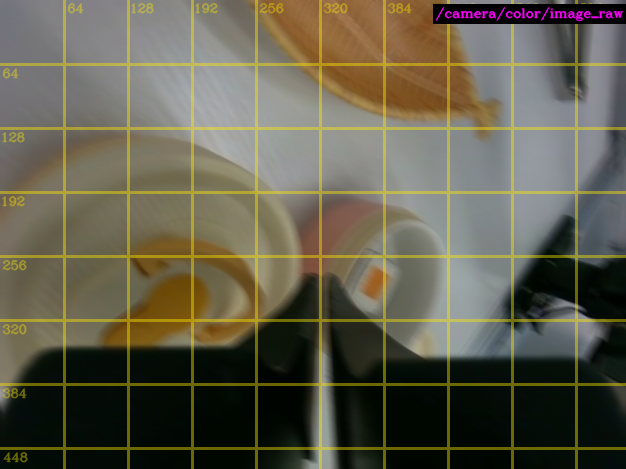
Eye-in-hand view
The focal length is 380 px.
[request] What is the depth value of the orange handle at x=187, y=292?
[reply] 146 mm
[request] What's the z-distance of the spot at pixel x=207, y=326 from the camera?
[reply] 160 mm
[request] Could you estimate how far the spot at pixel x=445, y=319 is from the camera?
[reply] 435 mm
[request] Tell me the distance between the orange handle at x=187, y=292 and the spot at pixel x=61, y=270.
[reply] 42 mm
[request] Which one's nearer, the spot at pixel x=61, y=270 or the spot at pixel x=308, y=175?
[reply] The spot at pixel x=61, y=270
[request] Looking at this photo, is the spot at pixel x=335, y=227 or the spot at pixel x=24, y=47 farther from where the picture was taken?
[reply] The spot at pixel x=335, y=227
